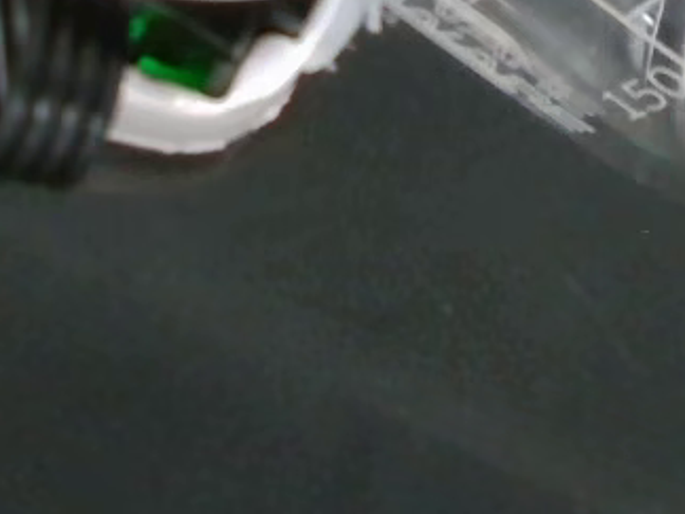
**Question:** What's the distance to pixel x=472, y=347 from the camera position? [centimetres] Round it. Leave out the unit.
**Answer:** 29

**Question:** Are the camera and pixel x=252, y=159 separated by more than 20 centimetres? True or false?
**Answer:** True

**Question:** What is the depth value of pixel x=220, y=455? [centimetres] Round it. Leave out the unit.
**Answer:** 25

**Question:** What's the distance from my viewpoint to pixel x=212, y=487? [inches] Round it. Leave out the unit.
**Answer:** 10

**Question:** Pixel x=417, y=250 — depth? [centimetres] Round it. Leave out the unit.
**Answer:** 28

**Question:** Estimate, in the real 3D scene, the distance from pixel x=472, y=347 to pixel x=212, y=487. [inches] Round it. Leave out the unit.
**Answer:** 3

